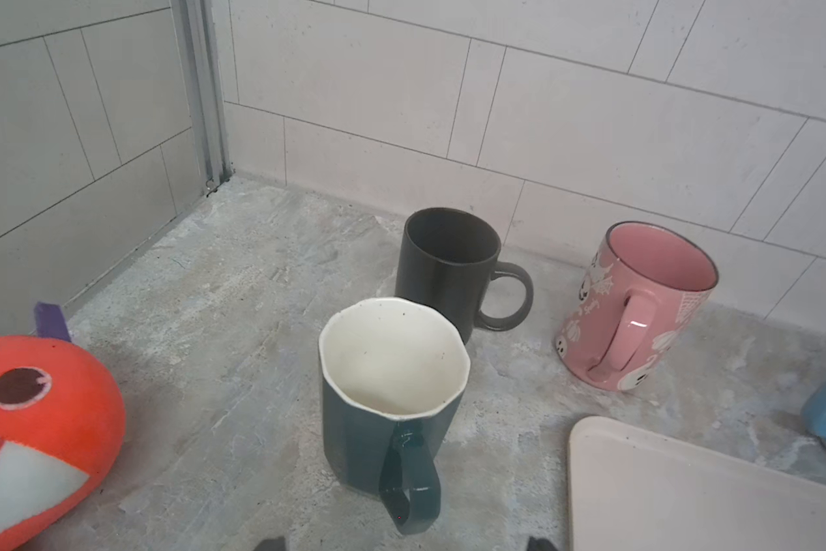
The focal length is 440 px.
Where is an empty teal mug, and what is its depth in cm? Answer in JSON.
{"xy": [361, 434], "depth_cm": 23.5}
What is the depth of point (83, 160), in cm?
39.1
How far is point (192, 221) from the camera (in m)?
0.480
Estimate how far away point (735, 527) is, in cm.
30.9
